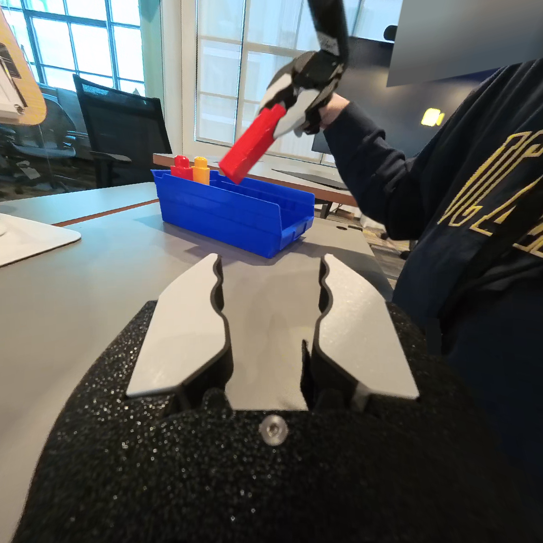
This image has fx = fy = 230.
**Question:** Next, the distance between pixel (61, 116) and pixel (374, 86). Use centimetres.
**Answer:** Roughly 351 cm.

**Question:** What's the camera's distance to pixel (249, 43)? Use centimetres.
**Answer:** Somewhere near 331 cm.

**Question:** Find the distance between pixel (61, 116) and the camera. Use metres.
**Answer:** That's 2.69 m.

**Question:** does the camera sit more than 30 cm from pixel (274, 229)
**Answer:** Yes.

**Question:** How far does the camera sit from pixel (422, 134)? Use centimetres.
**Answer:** About 230 cm.

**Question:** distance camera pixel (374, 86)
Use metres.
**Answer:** 2.20 m, roughly.

